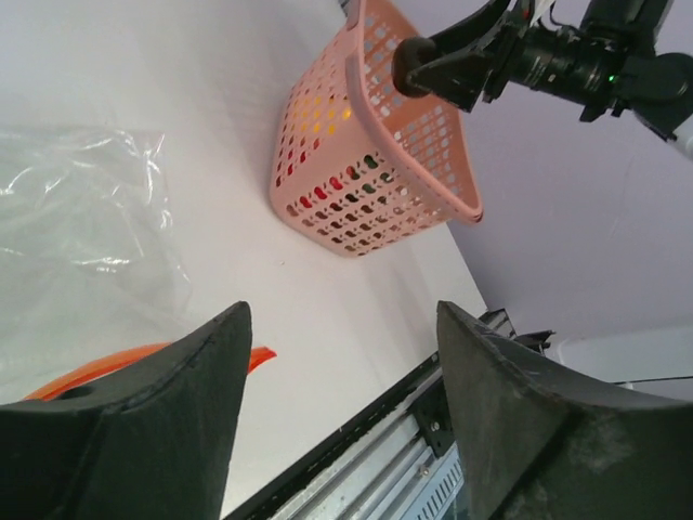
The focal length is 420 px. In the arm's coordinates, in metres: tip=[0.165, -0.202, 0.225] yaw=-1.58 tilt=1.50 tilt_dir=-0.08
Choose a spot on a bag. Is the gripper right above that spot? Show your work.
Bag: pixel (86, 206)
Where the gripper would land: (113, 420)
Gap right in the image ~ -0.065 m
Gap up in the image ~ 0.145 m
Image right, in the arm's axes = (cos(yaw), sin(yaw)) = (cos(-1.58), sin(-1.58)) = (-0.009, -1.000)
Image up, in the arm's axes = (-sin(yaw), cos(yaw)) = (1.000, -0.009)
Move = gap right * image right + gap up * image up = -0.065 * (-0.009, -1.000) + 0.145 * (1.000, -0.009) = (0.146, 0.064) m
New position = tip + move = (0.165, -0.202) + (0.146, 0.064) = (0.311, -0.138) m
Length of the move = sqrt(0.146**2 + 0.064**2) = 0.159 m
Lined up (within 0.02 m)? 0.159 >= 0.02, so no
